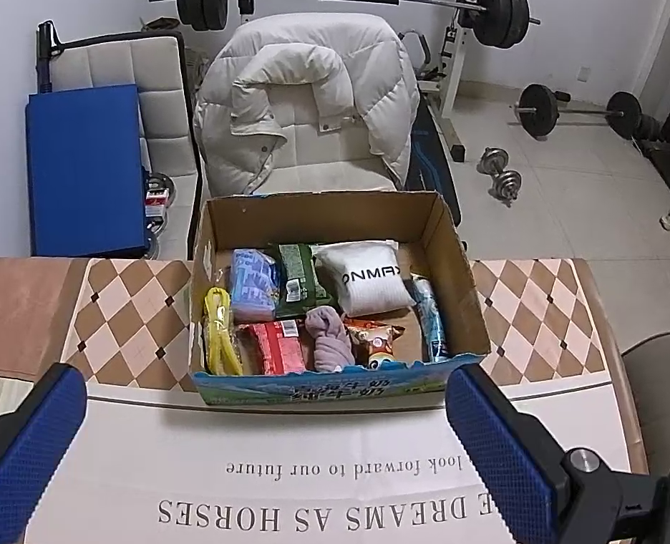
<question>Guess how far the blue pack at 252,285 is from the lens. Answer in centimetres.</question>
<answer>About 54.4 cm</answer>
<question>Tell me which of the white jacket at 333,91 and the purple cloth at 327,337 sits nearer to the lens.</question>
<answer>The purple cloth</answer>
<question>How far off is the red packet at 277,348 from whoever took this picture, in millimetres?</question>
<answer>About 504 mm</answer>
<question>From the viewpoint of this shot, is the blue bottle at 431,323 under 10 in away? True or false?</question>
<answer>False</answer>
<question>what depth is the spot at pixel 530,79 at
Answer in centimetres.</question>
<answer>About 218.4 cm</answer>
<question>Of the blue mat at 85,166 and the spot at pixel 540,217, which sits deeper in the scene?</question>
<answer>The spot at pixel 540,217</answer>
